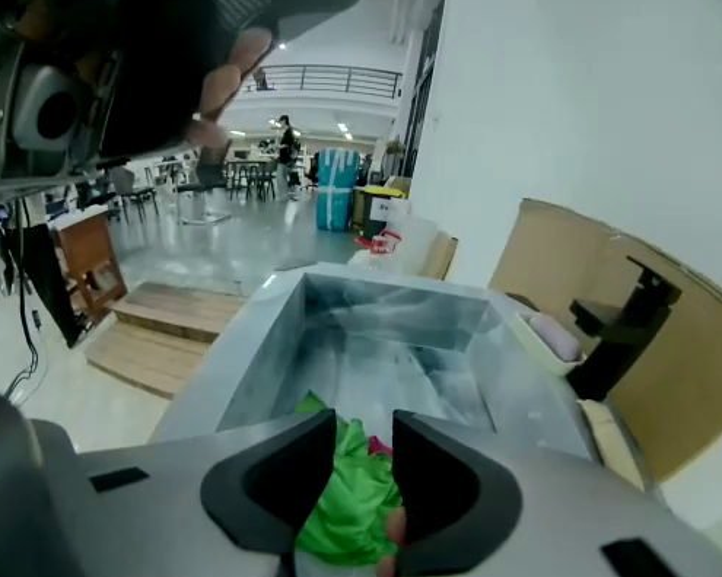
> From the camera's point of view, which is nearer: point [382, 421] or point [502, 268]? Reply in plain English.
Of point [382, 421] and point [502, 268], the one in front from the camera's view is point [382, 421].
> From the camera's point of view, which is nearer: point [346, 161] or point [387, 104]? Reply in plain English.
Of point [346, 161] and point [387, 104], the one in front from the camera's view is point [346, 161].
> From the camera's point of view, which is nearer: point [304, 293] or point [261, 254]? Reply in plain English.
Of point [304, 293] and point [261, 254], the one in front from the camera's view is point [304, 293].
